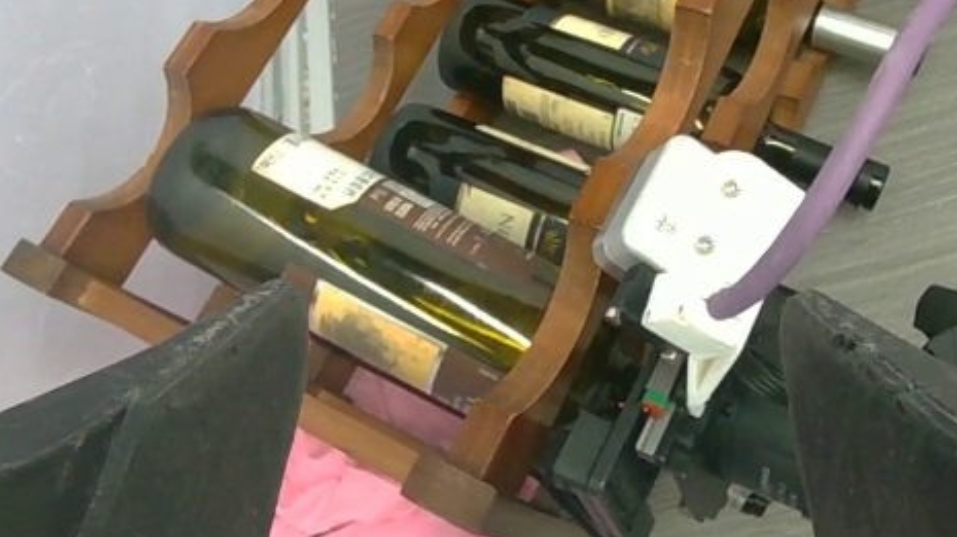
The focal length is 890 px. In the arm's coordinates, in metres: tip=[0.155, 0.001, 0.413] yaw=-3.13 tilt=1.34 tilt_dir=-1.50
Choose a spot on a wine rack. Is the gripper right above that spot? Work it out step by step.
Wine rack: pixel (462, 480)
Going straight down, the gripper lands at: (722, 530)
Error right in the picture ≈ -0.064 m
Error up in the picture ≈ -0.007 m, ignoring height (the point only appears above the landing spot because of the viewpoint)
Picture right, in the arm's axes = (cos(yaw), sin(yaw)) = (cos(-3.13), sin(-3.13)) = (-1.000, -0.012)
Picture up, in the arm's axes = (-sin(yaw), cos(yaw)) = (0.012, -1.000)
Move = error right × picture right + error up × picture up = -0.064 × (-1.000, -0.012) + (-0.007) × (0.012, -1.000) = (0.064, 0.008) m
New position = tip + move = (0.155, 0.001) + (0.064, 0.008) = (0.219, 0.009) m
Distance to move = √(0.064² + 0.008²) = 0.064 m
Lined up (within 0.02 m)? 0.064 ≥ 0.02, so no
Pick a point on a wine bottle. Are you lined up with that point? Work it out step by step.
Wine bottle: pixel (534, 58)
Going straight down, the gripper lands at: (722, 530)
Error right in the picture ≈ -0.090 m
Error up in the picture ≈ 0.276 m
Picture right, in the arm's axes = (cos(yaw), sin(yaw)) = (cos(-3.13), sin(-3.13)) = (-1.000, -0.012)
Picture up, in the arm's axes = (-sin(yaw), cos(yaw)) = (0.012, -1.000)
Move = error right × picture right + error up × picture up = -0.090 × (-1.000, -0.012) + 0.276 × (0.012, -1.000) = (0.093, -0.275) m
New position = tip + move = (0.155, 0.001) + (0.093, -0.275) = (0.248, -0.274) m
Distance to move = √(0.093² + (-0.275)²) = 0.290 m
Lined up (within 0.02 m)? 0.290 ≥ 0.02, so no
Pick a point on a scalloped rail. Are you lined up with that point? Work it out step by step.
Scalloped rail: pixel (219, 58)
Going straight down, the gripper lands at: (722, 530)
Error right in the picture ≈ -0.187 m
Error up in the picture ≈ 0.176 m
Picture right, in the arm's axes = (cos(yaw), sin(yaw)) = (cos(-3.13), sin(-3.13)) = (-1.000, -0.012)
Picture up, in the arm's axes = (-sin(yaw), cos(yaw)) = (0.012, -1.000)
Move = error right × picture right + error up × picture up = -0.187 × (-1.000, -0.012) + 0.176 × (0.012, -1.000) = (0.189, -0.174) m
New position = tip + move = (0.155, 0.001) + (0.189, -0.174) = (0.344, -0.173) m
Distance to move = √(0.189² + (-0.174)²) = 0.257 m
Lined up (within 0.02 m)? 0.257 ≥ 0.02, so no
